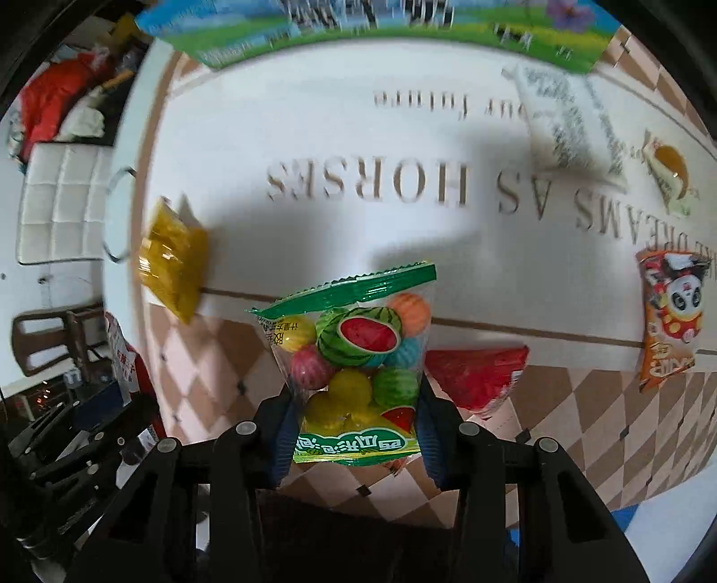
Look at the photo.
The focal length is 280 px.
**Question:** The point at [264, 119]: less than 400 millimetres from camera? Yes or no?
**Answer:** Yes.

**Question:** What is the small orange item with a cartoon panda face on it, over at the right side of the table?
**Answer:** A small snack packet

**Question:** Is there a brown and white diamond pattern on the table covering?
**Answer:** Yes, the table covering has a brown and white diamond pattern along its border.

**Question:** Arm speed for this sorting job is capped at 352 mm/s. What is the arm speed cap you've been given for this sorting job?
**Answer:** 352 mm/s

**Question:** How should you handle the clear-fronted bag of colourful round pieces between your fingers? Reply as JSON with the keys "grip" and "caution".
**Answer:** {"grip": "gentle, just firm enough to stop it slipping", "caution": "avoid squeezing hard or puncturing the thin plastic"}

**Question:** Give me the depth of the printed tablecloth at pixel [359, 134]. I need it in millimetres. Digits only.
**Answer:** 167

